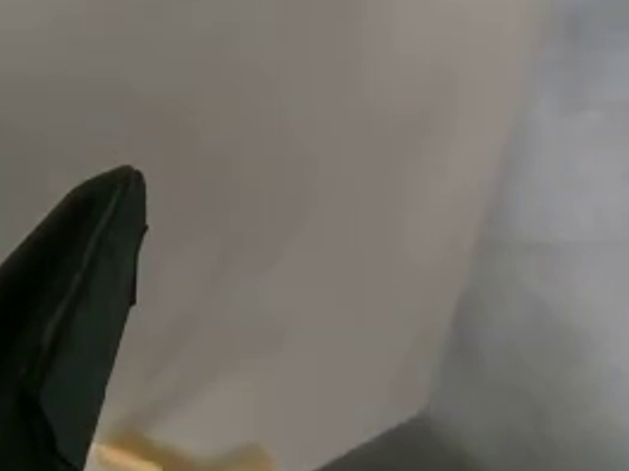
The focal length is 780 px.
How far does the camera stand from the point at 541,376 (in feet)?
2.297

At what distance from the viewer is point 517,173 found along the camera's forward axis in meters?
0.741

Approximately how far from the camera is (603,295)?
690mm

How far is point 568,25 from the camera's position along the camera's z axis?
745 mm

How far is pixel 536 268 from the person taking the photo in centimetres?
71.7

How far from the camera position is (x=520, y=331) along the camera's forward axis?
0.713 metres

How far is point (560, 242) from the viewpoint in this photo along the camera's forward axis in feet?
2.341
